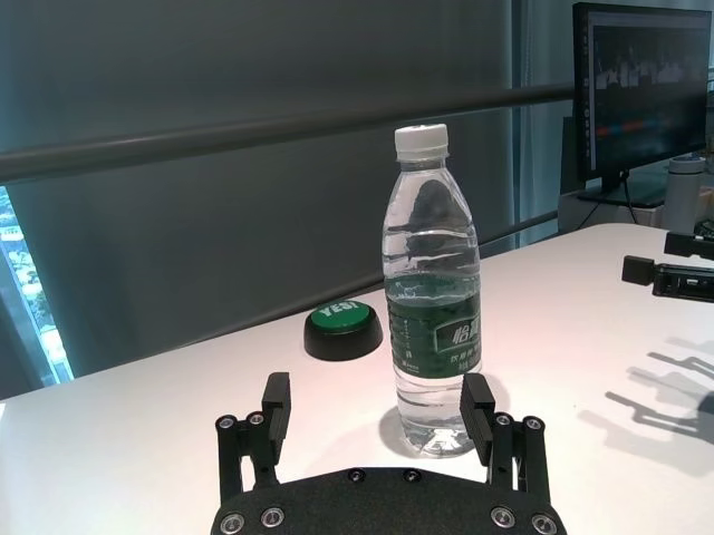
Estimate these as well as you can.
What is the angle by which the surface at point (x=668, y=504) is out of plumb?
Approx. 90°
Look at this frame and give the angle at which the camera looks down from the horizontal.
Approx. 20°
